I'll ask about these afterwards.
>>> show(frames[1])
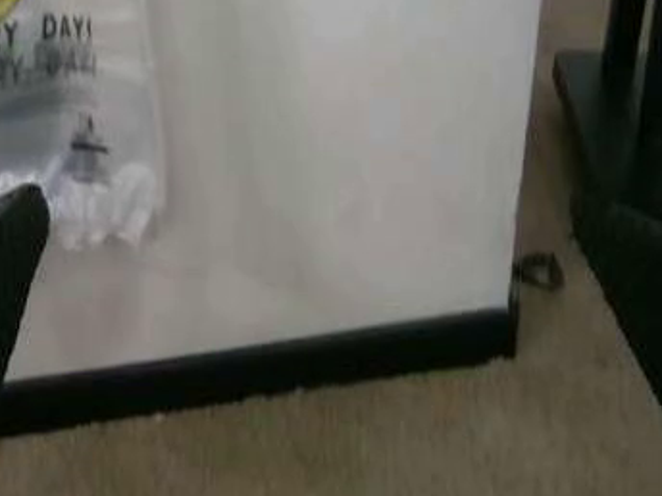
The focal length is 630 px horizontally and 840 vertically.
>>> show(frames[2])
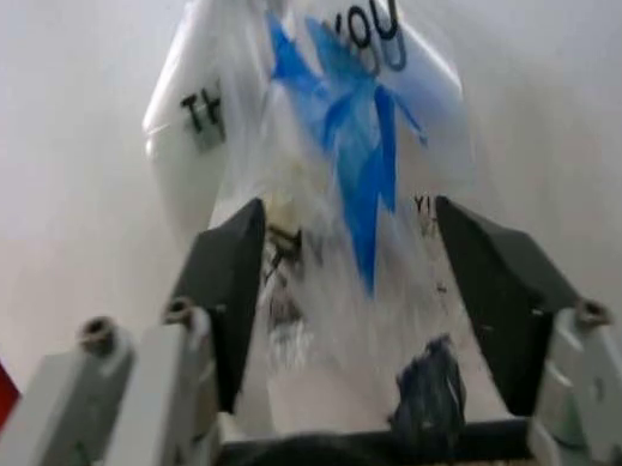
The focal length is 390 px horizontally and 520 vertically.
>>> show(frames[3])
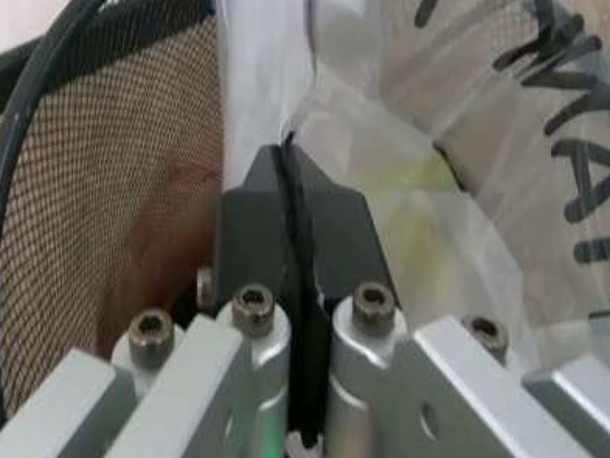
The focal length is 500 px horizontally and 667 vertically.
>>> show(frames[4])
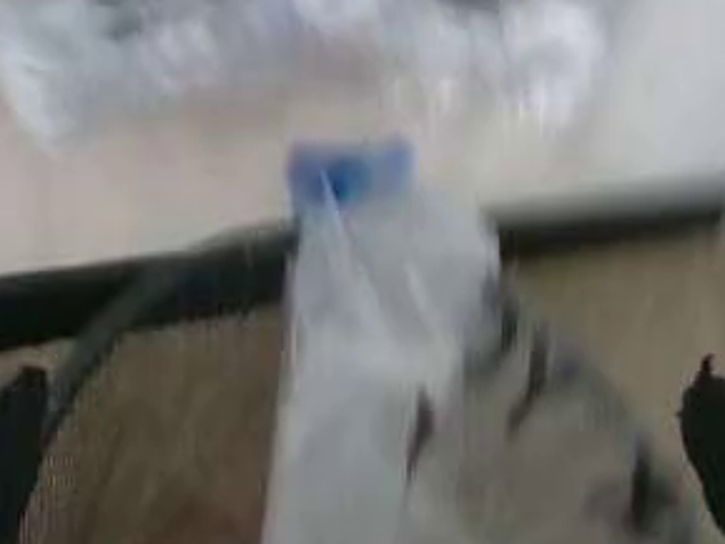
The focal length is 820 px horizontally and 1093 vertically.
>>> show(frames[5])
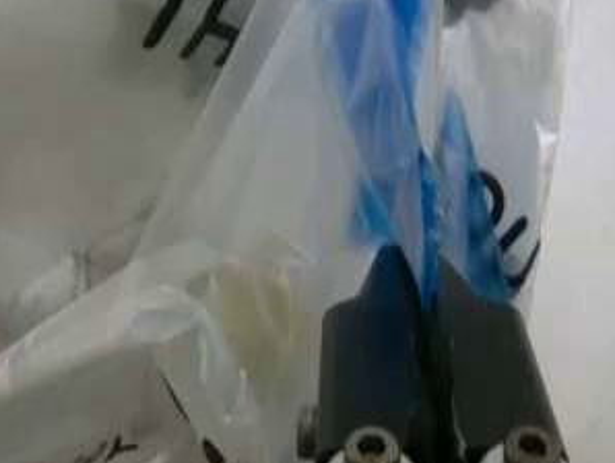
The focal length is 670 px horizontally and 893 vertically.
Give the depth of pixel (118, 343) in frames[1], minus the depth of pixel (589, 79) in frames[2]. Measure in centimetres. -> 26.4 cm
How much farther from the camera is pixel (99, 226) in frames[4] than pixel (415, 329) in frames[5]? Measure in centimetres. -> 37.0 cm
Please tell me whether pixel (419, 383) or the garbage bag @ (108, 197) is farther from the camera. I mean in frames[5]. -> the garbage bag @ (108, 197)
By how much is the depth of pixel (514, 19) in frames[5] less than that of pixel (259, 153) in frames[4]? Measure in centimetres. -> 21.5 cm
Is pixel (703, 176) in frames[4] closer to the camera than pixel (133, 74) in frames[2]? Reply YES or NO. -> NO
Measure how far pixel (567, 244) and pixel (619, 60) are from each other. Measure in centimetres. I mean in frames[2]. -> 13.9 cm
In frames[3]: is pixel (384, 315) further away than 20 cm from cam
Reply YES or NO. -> NO
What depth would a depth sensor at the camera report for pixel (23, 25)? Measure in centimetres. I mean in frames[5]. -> 20.9 cm
